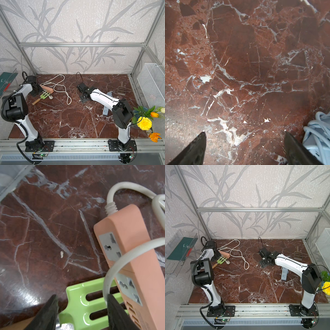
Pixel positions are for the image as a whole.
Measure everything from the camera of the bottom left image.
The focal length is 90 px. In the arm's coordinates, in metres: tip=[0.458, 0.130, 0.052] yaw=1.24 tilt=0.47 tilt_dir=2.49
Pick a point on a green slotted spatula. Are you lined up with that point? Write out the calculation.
Green slotted spatula: pixel (73, 302)
Going straight down, the gripper lands at: (78, 285)
Error right in the picture: about -0.007 m
Error up in the picture: about -0.022 m
Picture right, in the arm's axes = (cos(yaw), sin(yaw)) = (cos(1.24), sin(1.24)) = (0.325, 0.946)
Picture up, in the arm's axes = (-sin(yaw), cos(yaw)) = (-0.946, 0.325)
Move = error right * picture right + error up * picture up = -0.007 * (0.325, 0.946) + (-0.022) * (-0.946, 0.325) = (0.019, -0.014) m
Goal = tip + move = (0.458, 0.130) + (0.019, -0.014) = (0.477, 0.116) m
Length of the move = sqrt(0.019^2 + (-0.014)^2) = 0.024 m
Lined up (within 0.02 m)? 0.024 >= 0.02, so no
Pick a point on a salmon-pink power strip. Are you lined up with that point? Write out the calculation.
Salmon-pink power strip: pixel (151, 275)
Going straight down, the gripper lands at: (78, 285)
Error right in the picture: about 0.068 m
Error up in the picture: about 0.024 m
Picture right, in the arm's axes = (cos(yaw), sin(yaw)) = (cos(1.24), sin(1.24)) = (0.325, 0.946)
Picture up, in the arm's axes = (-sin(yaw), cos(yaw)) = (-0.946, 0.325)
Move = error right * picture right + error up * picture up = 0.068 * (0.325, 0.946) + 0.024 * (-0.946, 0.325) = (-0.001, 0.072) m
Goal = tip + move = (0.458, 0.130) + (-0.001, 0.072) = (0.457, 0.202) m
Length of the move = sqrt((-0.001)^2 + 0.072^2) = 0.072 m
Lined up (within 0.02 m)? 0.072 >= 0.02, so no
